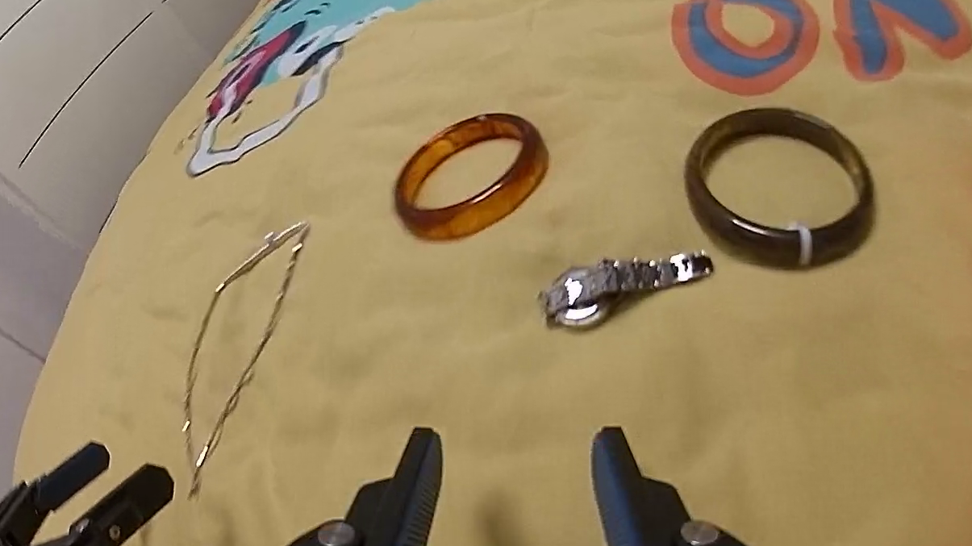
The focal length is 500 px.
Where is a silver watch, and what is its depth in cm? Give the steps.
Pixel: (618, 285)
Edge pixels: (542, 308), (711, 260)
Span in the image = sqrt((711 - 542)**2 + (308 - 260)**2) = 176 px
Actual span ~ 6.2 cm
Depth = focal length * actual span / span in the image = 500 * 6.2 / 176 = 17.6 cm
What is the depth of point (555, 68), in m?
0.24
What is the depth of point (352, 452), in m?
0.18
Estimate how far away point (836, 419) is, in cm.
12.0
